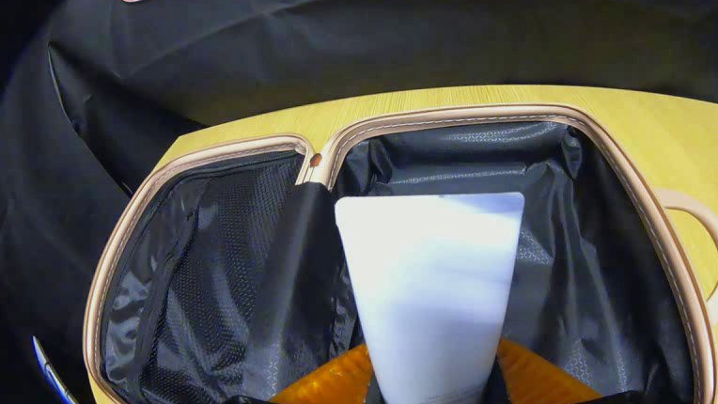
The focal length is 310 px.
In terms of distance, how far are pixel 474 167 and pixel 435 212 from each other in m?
0.201

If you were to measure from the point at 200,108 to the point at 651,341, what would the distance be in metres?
0.644

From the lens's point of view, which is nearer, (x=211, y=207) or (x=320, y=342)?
(x=320, y=342)

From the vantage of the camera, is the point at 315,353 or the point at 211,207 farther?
the point at 211,207

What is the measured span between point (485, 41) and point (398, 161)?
0.236m

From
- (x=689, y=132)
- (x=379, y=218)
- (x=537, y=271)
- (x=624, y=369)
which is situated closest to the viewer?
(x=379, y=218)

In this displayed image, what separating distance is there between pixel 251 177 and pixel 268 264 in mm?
115

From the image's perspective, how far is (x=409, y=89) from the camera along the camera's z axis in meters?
0.399

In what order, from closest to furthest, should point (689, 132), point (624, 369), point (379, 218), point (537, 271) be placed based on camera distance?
point (379, 218) → point (624, 369) → point (537, 271) → point (689, 132)

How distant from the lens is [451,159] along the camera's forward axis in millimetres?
244

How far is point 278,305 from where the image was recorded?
0.490 ft

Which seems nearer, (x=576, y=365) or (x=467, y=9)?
(x=576, y=365)

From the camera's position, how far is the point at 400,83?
39.0 cm

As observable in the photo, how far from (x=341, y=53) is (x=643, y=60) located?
44.7 cm

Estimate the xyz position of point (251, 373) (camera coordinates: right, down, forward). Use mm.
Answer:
(-62, 95, 124)

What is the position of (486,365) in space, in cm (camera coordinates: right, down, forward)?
(3.9, 6.4, 8.1)

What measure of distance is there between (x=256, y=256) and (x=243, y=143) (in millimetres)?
134

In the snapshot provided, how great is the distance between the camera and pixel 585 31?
0.250 m

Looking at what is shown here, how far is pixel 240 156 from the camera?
0.276 meters

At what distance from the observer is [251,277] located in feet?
0.619

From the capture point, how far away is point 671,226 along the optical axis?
9.8 centimetres

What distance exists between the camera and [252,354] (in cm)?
13.1

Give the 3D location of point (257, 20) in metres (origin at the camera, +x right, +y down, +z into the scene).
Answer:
(-0.159, -0.273, 0.323)
